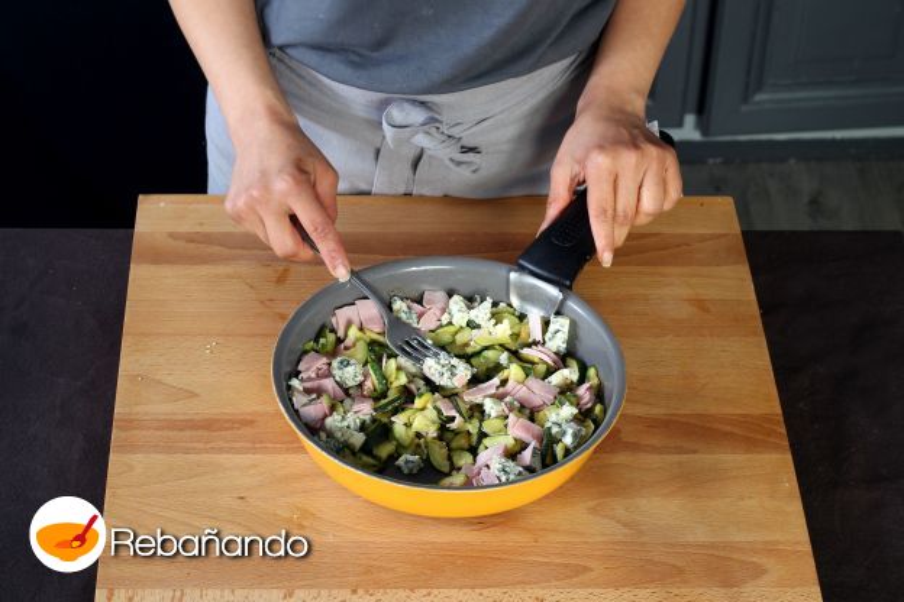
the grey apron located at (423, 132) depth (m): 1.40
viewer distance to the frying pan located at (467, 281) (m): 1.27
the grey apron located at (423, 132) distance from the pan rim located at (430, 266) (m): 0.18
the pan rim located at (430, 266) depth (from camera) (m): 1.26
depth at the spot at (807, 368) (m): 1.39
